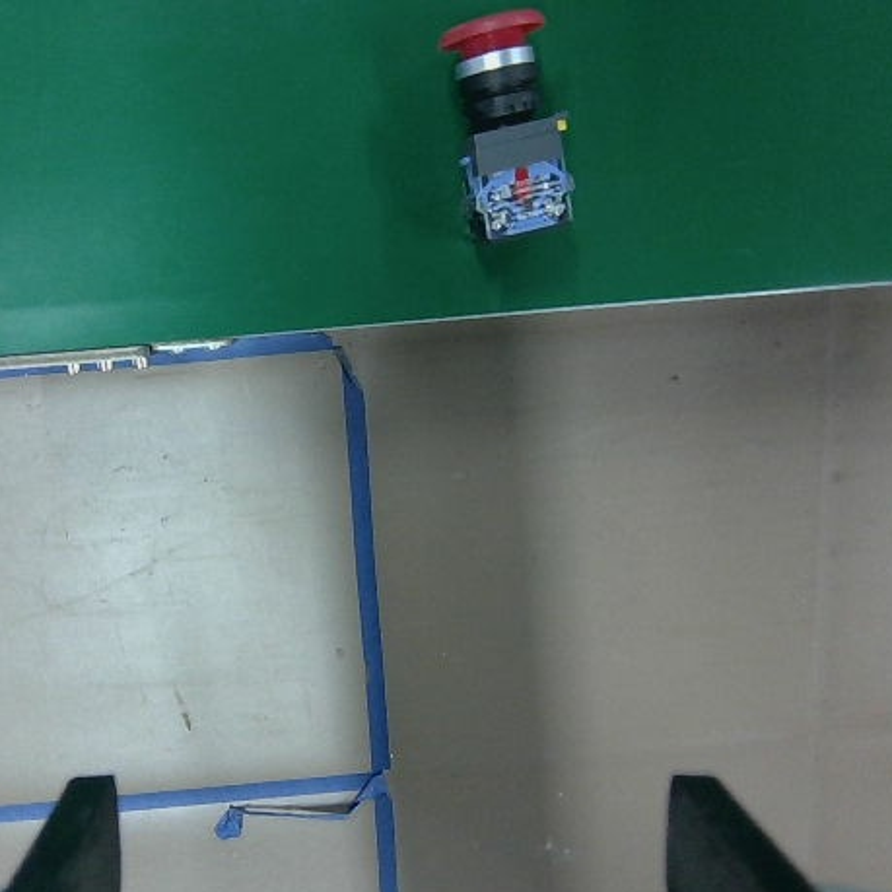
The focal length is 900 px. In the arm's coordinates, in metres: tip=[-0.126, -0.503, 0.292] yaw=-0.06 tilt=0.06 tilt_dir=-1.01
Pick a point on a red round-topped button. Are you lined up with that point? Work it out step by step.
Red round-topped button: pixel (502, 30)
Going straight down, the gripper lands at: (341, 491)
Gap right in the image: about 0.057 m
Gap up in the image: about 0.185 m
Image right, in the arm's axes = (cos(yaw), sin(yaw)) = (cos(-0.06), sin(-0.06)) = (0.998, -0.060)
Image up, in the arm's axes = (-sin(yaw), cos(yaw)) = (0.060, 0.998)
Move = gap right * image right + gap up * image up = 0.057 * (0.998, -0.060) + 0.185 * (0.060, 0.998) = (0.068, 0.181) m
New position = tip + move = (-0.126, -0.503) + (0.068, 0.181) = (-0.058, -0.322) m
Length of the move = sqrt(0.068^2 + 0.181^2) = 0.193 m
Lined up (within 0.02 m)? 0.193 >= 0.02, so no
